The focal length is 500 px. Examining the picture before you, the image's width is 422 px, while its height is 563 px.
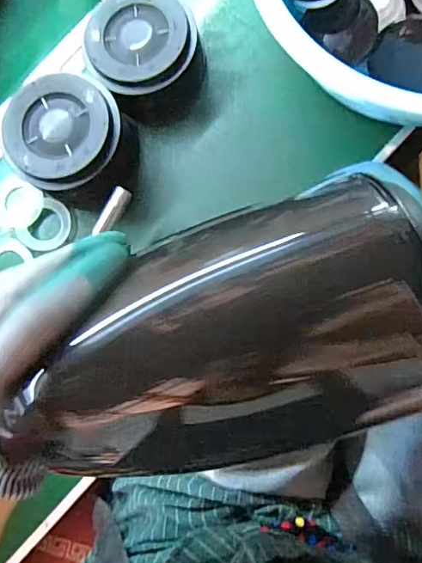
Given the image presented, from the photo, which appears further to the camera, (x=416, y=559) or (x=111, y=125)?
(x=111, y=125)

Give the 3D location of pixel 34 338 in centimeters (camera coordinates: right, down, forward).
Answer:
(-7.5, 2.4, 21.3)

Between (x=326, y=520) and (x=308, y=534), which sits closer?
(x=308, y=534)

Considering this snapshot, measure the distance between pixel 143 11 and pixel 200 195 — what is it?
0.661 feet

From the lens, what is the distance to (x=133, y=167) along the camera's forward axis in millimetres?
565

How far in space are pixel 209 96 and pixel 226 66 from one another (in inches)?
1.58

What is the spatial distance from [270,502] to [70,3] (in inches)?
23.66

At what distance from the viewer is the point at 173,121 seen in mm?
563

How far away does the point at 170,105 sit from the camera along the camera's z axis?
561 mm

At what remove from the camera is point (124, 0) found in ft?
1.679

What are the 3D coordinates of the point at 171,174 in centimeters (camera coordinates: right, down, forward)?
(-4.5, -12.3, 56.1)

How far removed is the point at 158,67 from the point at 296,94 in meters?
0.165

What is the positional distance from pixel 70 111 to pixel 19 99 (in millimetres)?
55

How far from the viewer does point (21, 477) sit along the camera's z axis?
28.1 cm

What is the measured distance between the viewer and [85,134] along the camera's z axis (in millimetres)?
487

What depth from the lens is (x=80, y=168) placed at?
0.484 meters

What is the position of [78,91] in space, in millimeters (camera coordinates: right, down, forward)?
(-132, -189, 487)

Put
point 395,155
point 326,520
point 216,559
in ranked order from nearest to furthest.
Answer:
1. point 216,559
2. point 326,520
3. point 395,155

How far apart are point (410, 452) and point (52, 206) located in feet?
1.454

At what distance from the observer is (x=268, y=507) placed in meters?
0.442

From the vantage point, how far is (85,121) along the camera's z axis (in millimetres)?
488

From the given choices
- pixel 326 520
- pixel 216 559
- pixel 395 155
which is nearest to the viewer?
pixel 216 559

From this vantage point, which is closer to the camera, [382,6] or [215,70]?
[382,6]
